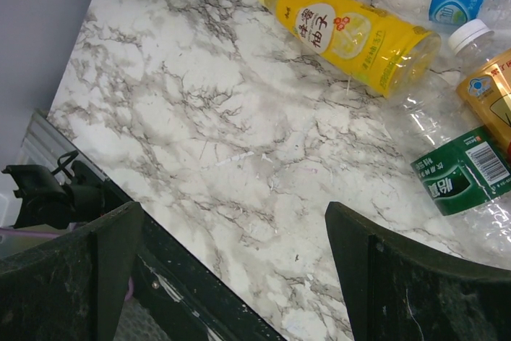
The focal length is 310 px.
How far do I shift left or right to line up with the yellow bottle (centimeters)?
Just about 13.0 cm right.
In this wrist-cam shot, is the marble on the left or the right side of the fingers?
left
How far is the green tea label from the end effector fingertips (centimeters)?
20.9 cm away.
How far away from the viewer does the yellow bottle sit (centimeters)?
I'd estimate 27.9 cm.
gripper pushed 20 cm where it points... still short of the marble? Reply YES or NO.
YES
